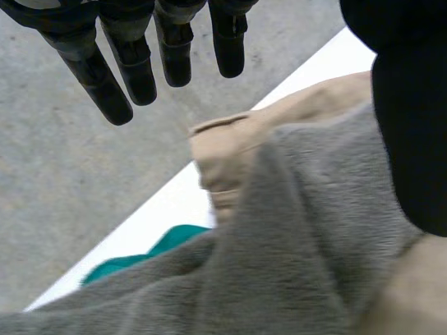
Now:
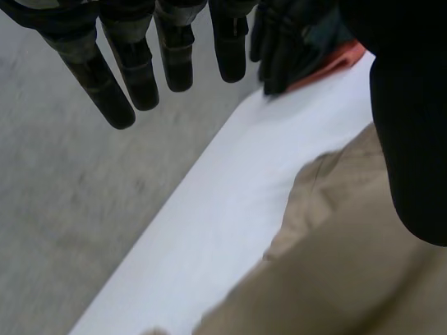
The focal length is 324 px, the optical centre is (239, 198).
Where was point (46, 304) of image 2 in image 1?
[154, 149]
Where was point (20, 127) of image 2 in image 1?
out of view
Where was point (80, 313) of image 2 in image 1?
[180, 168]
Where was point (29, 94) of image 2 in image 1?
out of view
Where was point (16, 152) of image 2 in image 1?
out of view
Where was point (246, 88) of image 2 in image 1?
out of view
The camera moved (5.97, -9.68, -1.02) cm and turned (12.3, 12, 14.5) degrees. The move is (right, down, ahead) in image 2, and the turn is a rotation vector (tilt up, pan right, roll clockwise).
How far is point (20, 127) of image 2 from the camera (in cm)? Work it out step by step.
Match in image 1: out of view, so can't triangulate
Depth ≈ 57.8 cm
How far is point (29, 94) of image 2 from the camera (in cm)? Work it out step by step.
Match in image 1: out of view, so can't triangulate
Depth ≈ 59.4 cm
